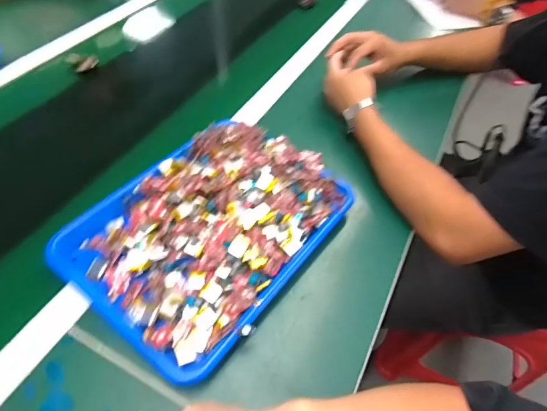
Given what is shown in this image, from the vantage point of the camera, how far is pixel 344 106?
60.5cm

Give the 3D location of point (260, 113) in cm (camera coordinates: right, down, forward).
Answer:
(-2.2, -15.9, 64.4)

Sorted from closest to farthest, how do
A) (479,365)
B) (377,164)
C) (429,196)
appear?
(429,196), (377,164), (479,365)

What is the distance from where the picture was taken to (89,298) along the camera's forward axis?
1.340 feet

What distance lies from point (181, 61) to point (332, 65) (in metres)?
0.831

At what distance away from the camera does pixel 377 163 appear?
1.741 feet

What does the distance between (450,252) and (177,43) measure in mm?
1147

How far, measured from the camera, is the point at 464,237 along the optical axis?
0.448 meters

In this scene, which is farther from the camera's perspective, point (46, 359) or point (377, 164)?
point (377, 164)

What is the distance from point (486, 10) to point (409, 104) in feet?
1.107

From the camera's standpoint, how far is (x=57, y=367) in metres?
0.381

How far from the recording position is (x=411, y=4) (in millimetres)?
943

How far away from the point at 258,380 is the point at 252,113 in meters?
0.425

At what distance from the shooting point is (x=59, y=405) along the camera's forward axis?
36.2 centimetres

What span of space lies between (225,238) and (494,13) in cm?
84.9

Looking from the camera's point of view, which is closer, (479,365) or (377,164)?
(377,164)

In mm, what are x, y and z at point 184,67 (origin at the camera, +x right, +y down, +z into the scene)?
(-315, -488, 1324)

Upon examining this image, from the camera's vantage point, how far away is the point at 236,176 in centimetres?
49.2

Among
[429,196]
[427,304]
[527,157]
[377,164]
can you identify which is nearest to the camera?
[527,157]

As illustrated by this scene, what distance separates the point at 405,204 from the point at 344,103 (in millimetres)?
203

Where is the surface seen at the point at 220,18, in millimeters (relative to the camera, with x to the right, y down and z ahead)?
(-163, -569, 1139)

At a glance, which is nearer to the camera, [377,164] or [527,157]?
[527,157]

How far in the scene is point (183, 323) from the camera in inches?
15.90
